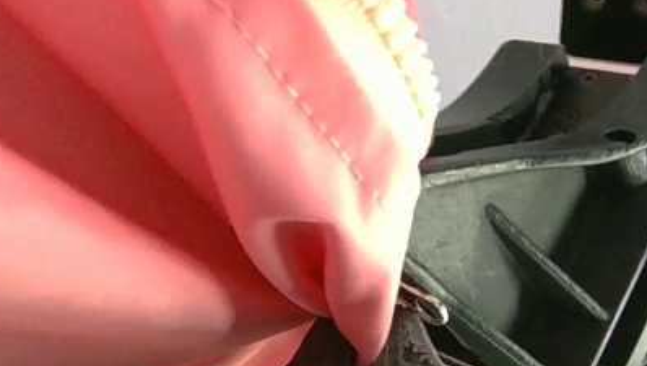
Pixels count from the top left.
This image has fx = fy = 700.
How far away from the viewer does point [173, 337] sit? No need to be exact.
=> The distance between the lens and point [173, 337] is 128 mm.
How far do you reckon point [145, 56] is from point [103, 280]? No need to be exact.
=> Straight-line distance, point [145, 56] to point [103, 280]: 40 mm.
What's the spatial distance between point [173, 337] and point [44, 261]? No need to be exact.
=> The estimated distance from point [44, 261] to point [173, 337] is 25 mm.
